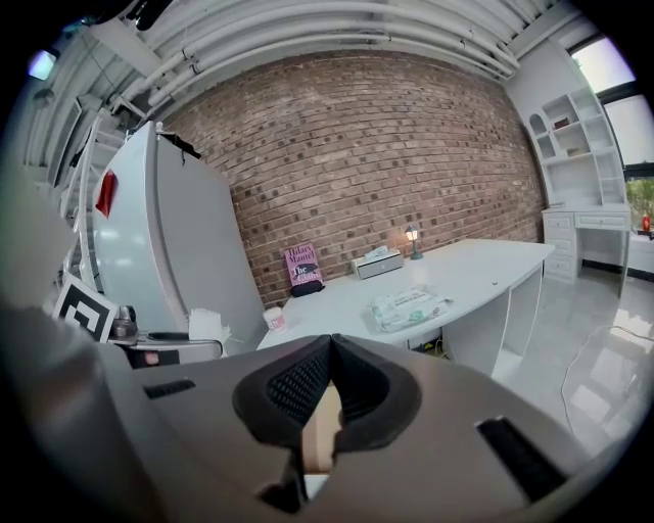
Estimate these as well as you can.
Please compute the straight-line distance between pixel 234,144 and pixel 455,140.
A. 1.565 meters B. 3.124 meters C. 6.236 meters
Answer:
A. 1.565 meters
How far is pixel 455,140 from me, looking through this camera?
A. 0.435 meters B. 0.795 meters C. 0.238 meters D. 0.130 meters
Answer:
B. 0.795 meters
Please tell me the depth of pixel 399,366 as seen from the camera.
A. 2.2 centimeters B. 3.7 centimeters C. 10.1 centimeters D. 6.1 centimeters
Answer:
D. 6.1 centimeters
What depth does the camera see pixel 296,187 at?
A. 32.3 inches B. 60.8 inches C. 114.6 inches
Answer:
A. 32.3 inches
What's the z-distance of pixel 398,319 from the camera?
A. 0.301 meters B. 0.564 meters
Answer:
A. 0.301 meters
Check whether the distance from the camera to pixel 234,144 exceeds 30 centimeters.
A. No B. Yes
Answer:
B. Yes
